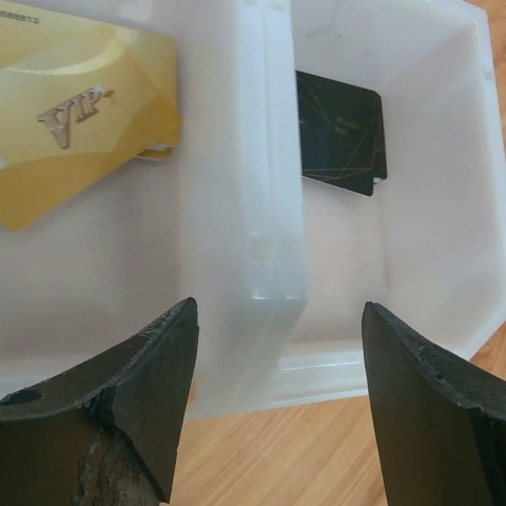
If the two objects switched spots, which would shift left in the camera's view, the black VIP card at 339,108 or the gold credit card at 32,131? the black VIP card
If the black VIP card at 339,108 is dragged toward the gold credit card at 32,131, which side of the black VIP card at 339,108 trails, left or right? right
